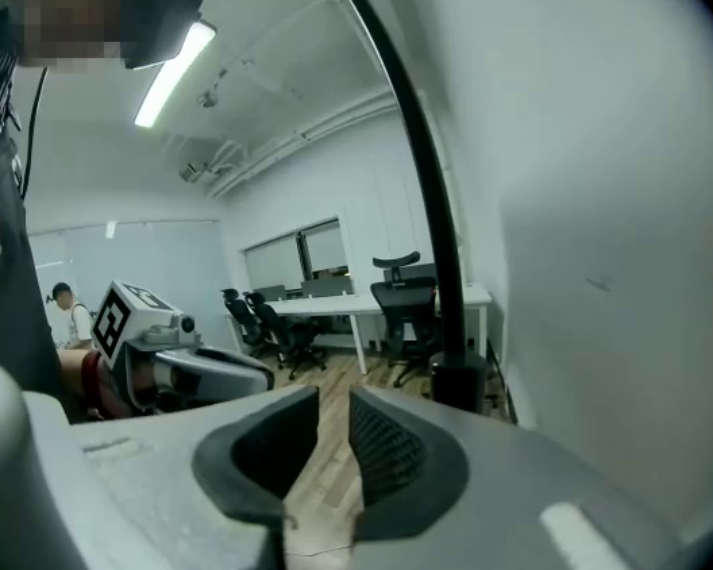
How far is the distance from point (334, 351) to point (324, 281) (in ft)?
3.735

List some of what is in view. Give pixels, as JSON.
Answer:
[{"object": "person", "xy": [66, 304]}]

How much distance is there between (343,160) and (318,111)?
2.314 ft

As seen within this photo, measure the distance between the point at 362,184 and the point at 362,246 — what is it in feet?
2.674

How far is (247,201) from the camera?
2.991m

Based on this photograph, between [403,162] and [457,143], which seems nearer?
[457,143]

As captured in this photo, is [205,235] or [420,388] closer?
[420,388]

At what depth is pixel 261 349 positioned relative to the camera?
288.8cm

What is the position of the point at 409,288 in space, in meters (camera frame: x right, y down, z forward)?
(0.457, 0.029, 1.730)

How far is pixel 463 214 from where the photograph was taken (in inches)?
78.14

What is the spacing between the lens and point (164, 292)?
2.015 metres

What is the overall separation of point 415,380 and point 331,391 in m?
0.880

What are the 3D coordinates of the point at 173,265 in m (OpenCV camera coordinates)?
(-2.514, -0.273, 2.163)

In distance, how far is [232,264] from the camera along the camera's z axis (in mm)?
3178

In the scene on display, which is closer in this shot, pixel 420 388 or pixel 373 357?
pixel 420 388

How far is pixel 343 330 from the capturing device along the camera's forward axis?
2.884 metres

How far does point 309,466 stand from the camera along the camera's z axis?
0.982 metres

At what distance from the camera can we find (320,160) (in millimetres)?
2543
